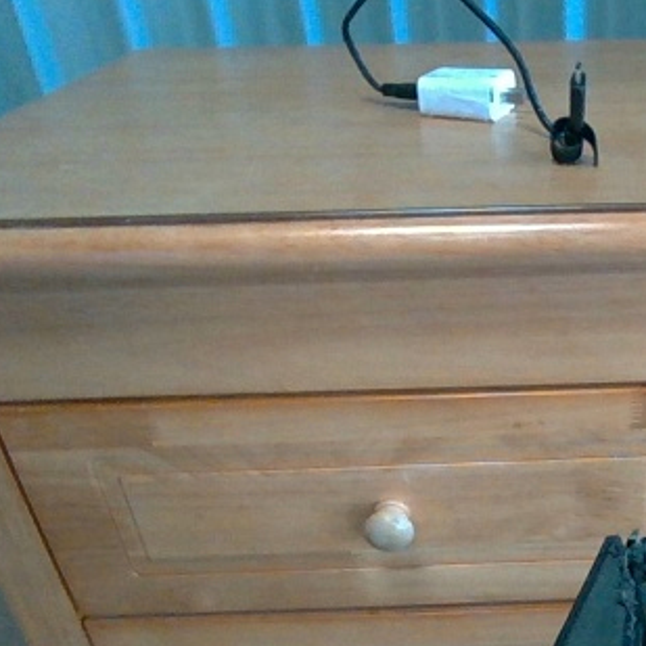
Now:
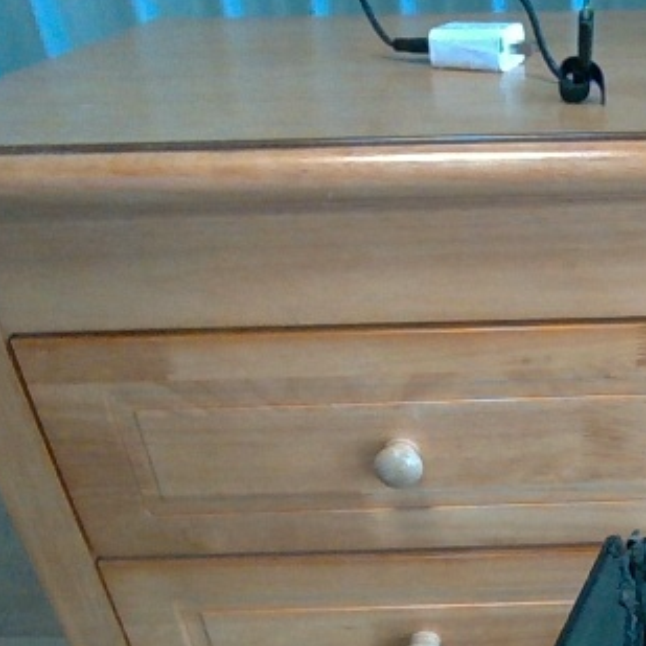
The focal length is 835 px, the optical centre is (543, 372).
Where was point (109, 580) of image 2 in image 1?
[96, 638]
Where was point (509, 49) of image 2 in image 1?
[499, 98]
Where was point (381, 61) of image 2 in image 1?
[370, 106]
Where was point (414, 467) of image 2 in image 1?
[405, 530]
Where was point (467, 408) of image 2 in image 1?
[458, 471]
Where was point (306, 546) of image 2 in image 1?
[296, 604]
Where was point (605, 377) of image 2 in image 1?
[598, 440]
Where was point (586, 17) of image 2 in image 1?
[578, 78]
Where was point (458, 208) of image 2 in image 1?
[448, 278]
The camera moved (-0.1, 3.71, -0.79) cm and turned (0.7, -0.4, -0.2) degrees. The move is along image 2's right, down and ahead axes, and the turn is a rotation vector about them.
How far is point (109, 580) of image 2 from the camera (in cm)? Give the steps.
In image 1: (96, 638)
Lens distortion: small
Without the rotation = (96, 638) rotated by (-0.7, 0.4, 0.2) degrees = (101, 647)
Parallax in y = 647 - 580 = 67 px
Pixels from centre = 647 - 372 = 275 px
Depth = (focal length × move down - pixels from centre × move ahead) / parallax = (835 × 3.71 - 275 × (-0.79)) / 67 = (3097.85 - (-217.25)) / 67 = 3315.1 / 67 = 49.5 cm
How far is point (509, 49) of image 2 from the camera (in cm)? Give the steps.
In image 1: (499, 98)
Lens distortion: small
Without the rotation = (499, 98) rotated by (-0.7, 0.4, 0.2) degrees = (506, 109)
Parallax in y = 109 - 49 = 60 px
Pixels from centre = 109 - 372 = -263 px
Depth = (focal length × move down - pixels from centre × move ahead) / parallax = (835 × 3.71 - (-263) × (-0.79)) / 60 = (3097.85 - 207.77) / 60 = 2890.08 / 60 = 48.2 cm
